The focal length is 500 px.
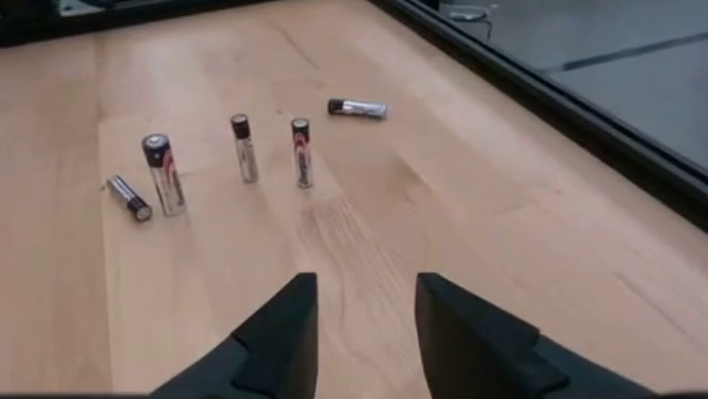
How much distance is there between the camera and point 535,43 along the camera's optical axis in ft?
8.167

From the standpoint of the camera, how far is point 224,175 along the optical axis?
310 mm

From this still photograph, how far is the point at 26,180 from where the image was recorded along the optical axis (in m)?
0.309

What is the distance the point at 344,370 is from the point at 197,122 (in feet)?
0.769

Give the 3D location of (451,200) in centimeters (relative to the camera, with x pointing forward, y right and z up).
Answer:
(29.1, 5.6, 0.0)

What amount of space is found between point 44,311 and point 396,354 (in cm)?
16.9

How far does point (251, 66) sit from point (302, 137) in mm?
193

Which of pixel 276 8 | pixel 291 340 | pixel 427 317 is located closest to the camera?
pixel 291 340

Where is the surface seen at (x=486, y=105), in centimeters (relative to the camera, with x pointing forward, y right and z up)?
(37.7, 9.9, 7.0)

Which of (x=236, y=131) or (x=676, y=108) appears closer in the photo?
(x=236, y=131)

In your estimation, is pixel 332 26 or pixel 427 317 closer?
pixel 427 317

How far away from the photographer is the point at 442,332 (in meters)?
0.088

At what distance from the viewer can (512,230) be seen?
27.0cm

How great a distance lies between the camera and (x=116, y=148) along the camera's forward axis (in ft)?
1.106

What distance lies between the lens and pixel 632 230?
10.63 inches

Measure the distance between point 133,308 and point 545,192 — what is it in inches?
9.23

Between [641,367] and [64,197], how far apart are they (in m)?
0.318

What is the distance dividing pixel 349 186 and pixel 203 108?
0.504ft

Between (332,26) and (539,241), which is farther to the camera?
(332,26)

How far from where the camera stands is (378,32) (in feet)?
1.615

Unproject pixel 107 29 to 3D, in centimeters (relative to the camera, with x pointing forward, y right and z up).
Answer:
(51.7, -26.9, 18.5)

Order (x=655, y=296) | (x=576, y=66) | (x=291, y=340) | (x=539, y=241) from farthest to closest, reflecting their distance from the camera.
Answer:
(x=576, y=66) → (x=539, y=241) → (x=655, y=296) → (x=291, y=340)

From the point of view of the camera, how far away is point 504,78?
39.1 centimetres
